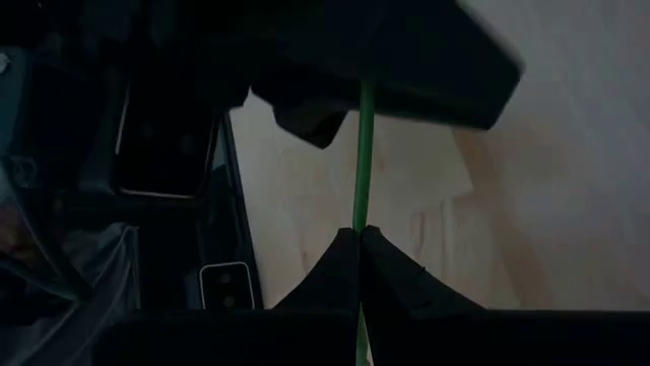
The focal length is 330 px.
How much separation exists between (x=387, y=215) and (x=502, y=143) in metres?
0.077

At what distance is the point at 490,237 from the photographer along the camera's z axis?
0.553ft

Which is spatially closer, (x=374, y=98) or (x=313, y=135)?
(x=374, y=98)

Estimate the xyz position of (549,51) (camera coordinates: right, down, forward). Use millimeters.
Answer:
(107, -64, 157)

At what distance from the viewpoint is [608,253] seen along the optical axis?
0.138 metres

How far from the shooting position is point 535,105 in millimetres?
159

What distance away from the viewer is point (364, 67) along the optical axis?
80mm

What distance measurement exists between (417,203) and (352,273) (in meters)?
0.133

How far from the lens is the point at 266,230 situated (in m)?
0.286

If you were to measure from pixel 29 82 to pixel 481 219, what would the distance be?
192 mm

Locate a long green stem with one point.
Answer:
[361, 153]

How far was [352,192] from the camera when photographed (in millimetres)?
228

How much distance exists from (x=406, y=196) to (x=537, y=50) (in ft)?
0.330

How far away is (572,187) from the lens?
0.148m

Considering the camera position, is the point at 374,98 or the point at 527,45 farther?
the point at 527,45

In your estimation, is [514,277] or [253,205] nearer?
[514,277]

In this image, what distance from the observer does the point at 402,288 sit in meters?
0.066

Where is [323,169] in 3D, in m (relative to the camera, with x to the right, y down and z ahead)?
(-0.004, -0.011, 0.248)
